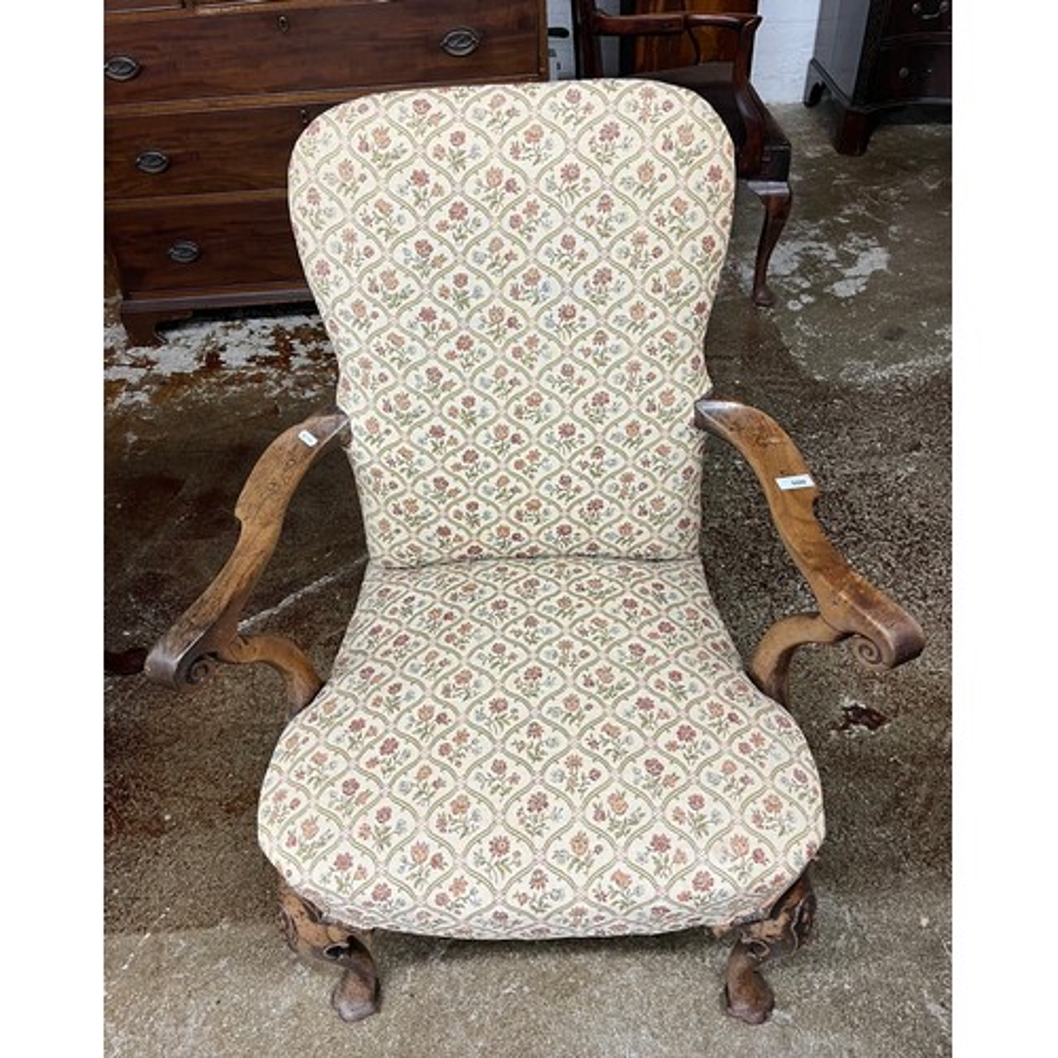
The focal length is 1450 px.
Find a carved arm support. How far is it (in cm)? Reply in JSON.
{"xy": [244, 574], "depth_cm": 142.4}
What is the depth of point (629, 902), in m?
1.35
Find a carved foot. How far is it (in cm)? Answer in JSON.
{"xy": [764, 951], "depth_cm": 149.1}
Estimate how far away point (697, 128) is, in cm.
144.7
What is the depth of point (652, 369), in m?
1.54
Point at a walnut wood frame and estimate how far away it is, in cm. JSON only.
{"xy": [767, 667], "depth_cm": 149.1}
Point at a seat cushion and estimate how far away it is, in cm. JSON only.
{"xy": [542, 758], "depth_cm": 139.2}
